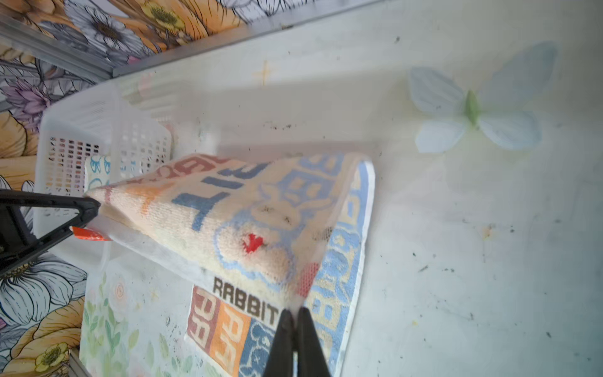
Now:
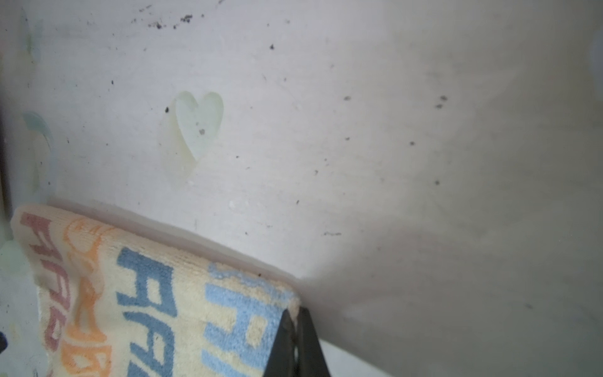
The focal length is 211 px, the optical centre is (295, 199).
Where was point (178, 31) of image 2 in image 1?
[285, 130]
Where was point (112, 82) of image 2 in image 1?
[249, 148]
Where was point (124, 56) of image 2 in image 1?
[257, 138]
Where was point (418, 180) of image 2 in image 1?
[376, 178]
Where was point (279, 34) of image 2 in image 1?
[327, 132]
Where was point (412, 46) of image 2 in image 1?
[370, 138]
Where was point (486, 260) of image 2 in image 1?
[399, 200]
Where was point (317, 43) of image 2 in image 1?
[340, 136]
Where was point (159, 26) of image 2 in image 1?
[276, 128]
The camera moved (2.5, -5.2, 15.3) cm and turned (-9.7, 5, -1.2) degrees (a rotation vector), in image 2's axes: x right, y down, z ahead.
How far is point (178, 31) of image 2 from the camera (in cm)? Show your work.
In image 1: (285, 130)
Lens distortion: small, but non-square pixels can throw off triangulation
Estimated depth ≈ 11.0 cm
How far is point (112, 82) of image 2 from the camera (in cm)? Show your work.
In image 1: (249, 148)
Lens distortion: small, but non-square pixels can throw off triangulation
Estimated depth ≈ 13.5 cm
